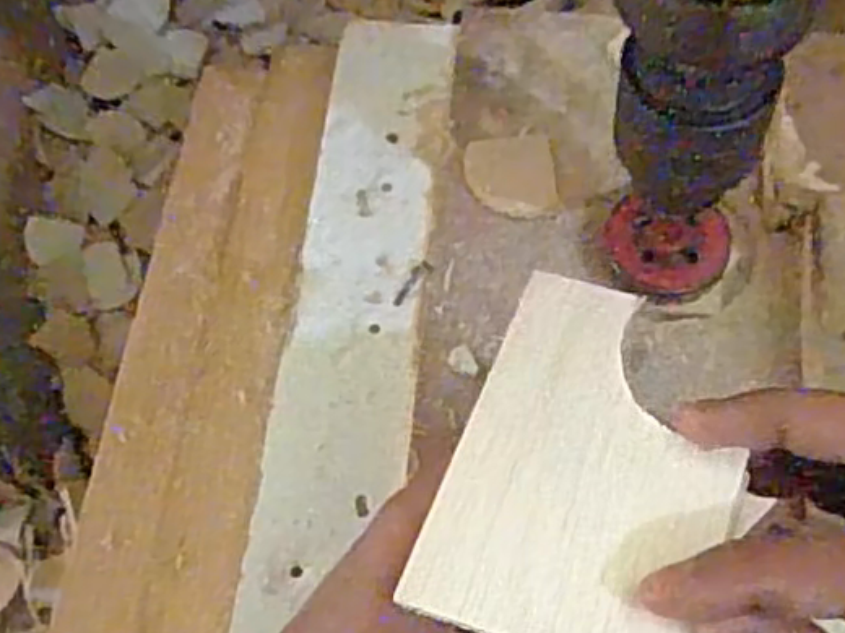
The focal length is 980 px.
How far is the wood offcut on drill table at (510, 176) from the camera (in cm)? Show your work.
Edge pixels: (462, 176), (556, 176)
True size: about 4.0 cm
Size in the image = 556 - 462 = 94 px
Depth = focal length * true size / size in the image = 980 * 4.0 / 94 = 41.7 cm
